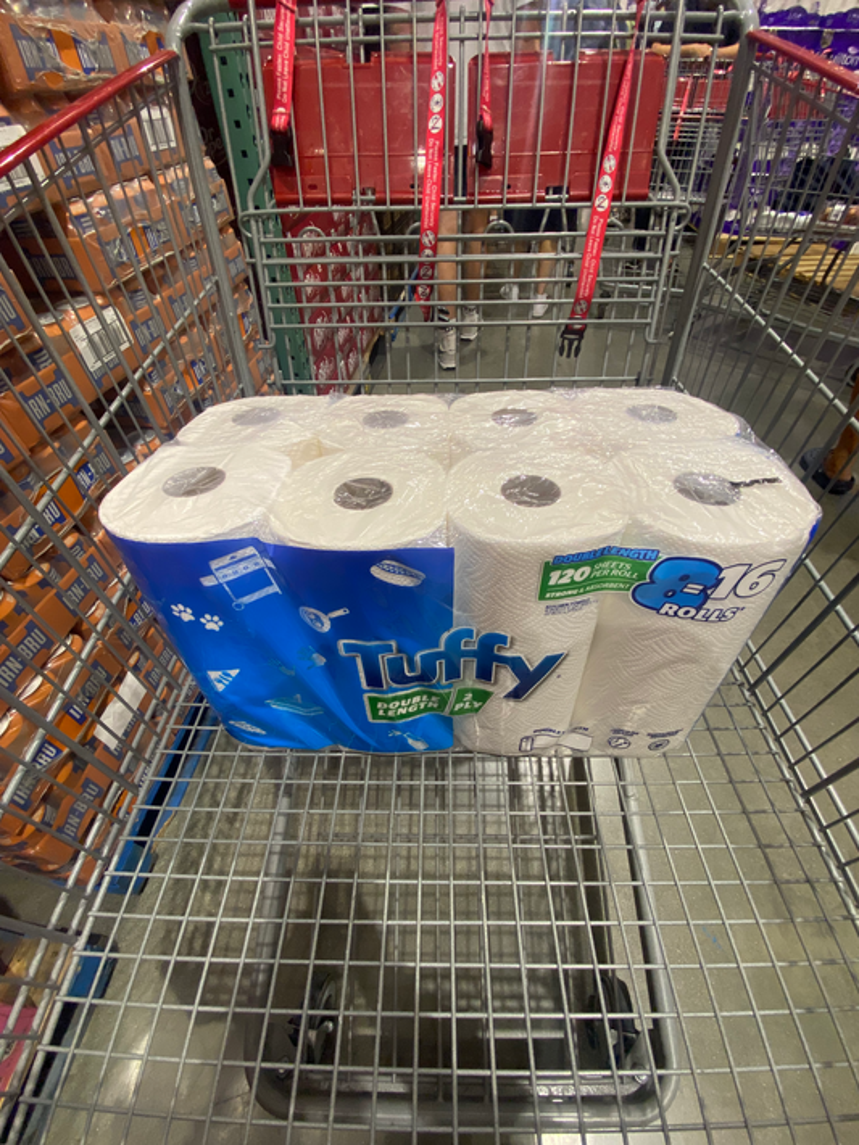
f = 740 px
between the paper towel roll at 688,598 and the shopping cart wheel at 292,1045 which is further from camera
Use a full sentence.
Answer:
Ranking the paper towel roll at 688,598 and the shopping cart wheel at 292,1045 by depth, the farther comes out as the shopping cart wheel.
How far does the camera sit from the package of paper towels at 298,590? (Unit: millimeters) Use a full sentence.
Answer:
Measured from the camera, the package of paper towels at 298,590 is 556mm away.
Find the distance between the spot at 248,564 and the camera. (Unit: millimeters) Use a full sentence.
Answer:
As far as I can tell, the spot at 248,564 is 545mm from the camera.
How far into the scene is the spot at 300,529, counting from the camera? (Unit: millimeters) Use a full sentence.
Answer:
The distance from the camera to the spot at 300,529 is 535mm.
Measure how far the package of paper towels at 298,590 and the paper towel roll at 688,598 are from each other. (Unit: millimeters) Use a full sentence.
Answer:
Measured point to point, the package of paper towels at 298,590 and the paper towel roll at 688,598 are 286mm apart.
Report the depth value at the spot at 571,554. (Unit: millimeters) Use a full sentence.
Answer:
The camera depth at the spot at 571,554 is 517mm.
